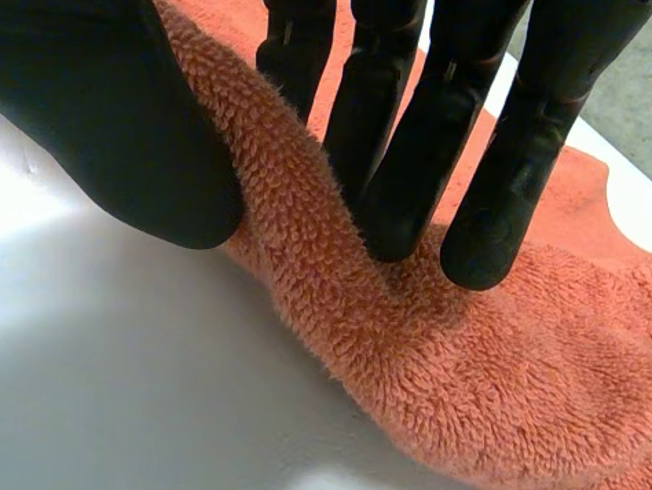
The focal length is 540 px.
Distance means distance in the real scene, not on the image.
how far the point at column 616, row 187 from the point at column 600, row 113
117 mm
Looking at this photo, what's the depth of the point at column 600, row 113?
614 mm
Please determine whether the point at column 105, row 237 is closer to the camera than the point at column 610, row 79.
yes
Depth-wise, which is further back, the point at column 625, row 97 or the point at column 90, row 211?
the point at column 625, row 97
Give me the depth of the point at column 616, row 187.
541 mm
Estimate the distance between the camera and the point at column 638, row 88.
588 mm
